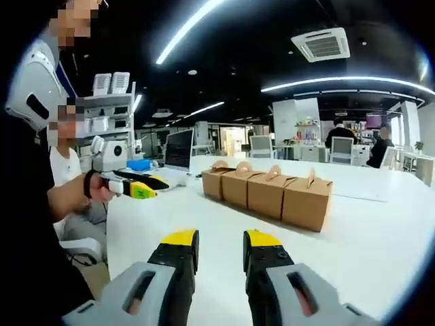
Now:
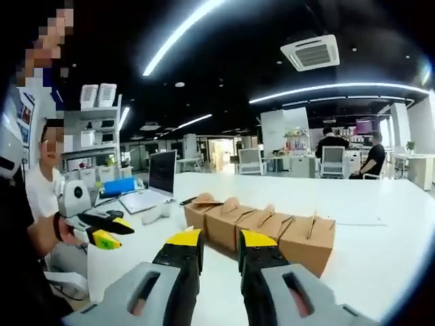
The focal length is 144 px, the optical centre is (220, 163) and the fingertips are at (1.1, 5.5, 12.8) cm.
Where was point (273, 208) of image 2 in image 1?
[279, 169]
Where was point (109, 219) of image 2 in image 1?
[145, 176]
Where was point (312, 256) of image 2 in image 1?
[312, 205]
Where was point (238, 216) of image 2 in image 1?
[249, 175]
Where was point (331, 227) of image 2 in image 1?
[328, 184]
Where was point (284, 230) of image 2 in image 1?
[288, 184]
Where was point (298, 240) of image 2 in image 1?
[300, 189]
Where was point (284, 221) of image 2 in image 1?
[288, 178]
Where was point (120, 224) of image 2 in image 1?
[156, 179]
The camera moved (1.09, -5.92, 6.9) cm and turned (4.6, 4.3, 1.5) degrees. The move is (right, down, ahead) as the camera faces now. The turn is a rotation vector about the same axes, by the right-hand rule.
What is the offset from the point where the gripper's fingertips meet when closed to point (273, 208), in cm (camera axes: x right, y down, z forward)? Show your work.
Same point in image 1: (279, 169)
Lens distortion: too large to triangulate
Depth ≈ 28.9 cm
Right of the camera ≈ 11.5 cm
Down from the camera ≈ 9.7 cm
From the fingertips = (right, down, depth) − fingertips = (11.5, 9.7, 28.9) − (1.1, 5.5, 12.8) = (10.4, 4.2, 16.1) cm
Is that point where the fingertips would close? no
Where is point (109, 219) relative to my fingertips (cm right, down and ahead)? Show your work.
Same point in image 1: (145, 176)
Lens distortion: too large to triangulate
Depth ≈ 20.1 cm
Right of the camera ≈ -21.6 cm
Down from the camera ≈ 10.9 cm
From the fingertips = (right, down, depth) − fingertips = (-21.6, 10.9, 20.1) − (1.1, 5.5, 12.8) = (-22.7, 5.4, 7.3) cm
Is that point where the fingertips would close? no
